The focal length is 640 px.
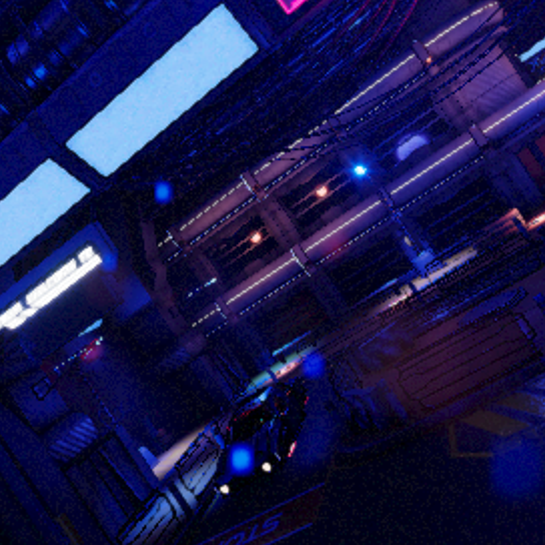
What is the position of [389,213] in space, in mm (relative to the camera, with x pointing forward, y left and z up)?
(32251, -5436, 2767)

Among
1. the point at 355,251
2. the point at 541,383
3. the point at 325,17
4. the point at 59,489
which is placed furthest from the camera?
the point at 355,251

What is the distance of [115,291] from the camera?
12685mm

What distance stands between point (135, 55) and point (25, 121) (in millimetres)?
3021

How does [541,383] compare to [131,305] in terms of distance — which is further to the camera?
[131,305]

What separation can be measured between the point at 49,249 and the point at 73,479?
41.4 ft

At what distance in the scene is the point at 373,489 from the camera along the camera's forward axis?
41.1ft

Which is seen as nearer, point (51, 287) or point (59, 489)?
point (51, 287)

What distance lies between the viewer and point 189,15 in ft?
42.5

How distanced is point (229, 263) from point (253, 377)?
21.1 feet

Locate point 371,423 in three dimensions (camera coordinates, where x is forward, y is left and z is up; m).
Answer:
(15.15, -2.21, -3.56)

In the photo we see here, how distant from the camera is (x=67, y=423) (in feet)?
69.4

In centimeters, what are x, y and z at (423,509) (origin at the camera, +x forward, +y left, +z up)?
(1066, -240, -391)

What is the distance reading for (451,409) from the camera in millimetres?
13697

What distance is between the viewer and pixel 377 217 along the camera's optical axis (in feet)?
106

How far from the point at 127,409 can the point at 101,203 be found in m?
10.3

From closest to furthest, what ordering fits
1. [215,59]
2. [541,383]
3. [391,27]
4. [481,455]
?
[481,455] < [541,383] < [215,59] < [391,27]

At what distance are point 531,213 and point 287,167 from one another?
11.4m

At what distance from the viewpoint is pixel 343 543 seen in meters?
11.1

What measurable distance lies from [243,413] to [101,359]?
14.9 meters

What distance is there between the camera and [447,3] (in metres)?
31.9

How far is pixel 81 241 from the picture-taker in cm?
1269
